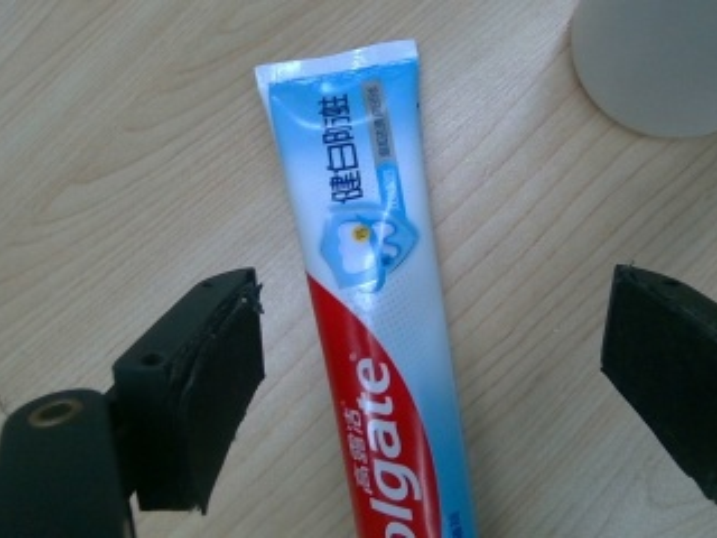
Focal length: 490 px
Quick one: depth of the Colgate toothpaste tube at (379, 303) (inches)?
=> That's 6.0 inches.
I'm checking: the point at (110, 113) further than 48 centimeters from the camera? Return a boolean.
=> False
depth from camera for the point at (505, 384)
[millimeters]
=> Roughly 171 millimeters from the viewpoint.
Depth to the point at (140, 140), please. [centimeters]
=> Maybe 19.5 centimeters.
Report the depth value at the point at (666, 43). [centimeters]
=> Its depth is about 11.8 centimeters.
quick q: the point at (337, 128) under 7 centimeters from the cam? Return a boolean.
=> False
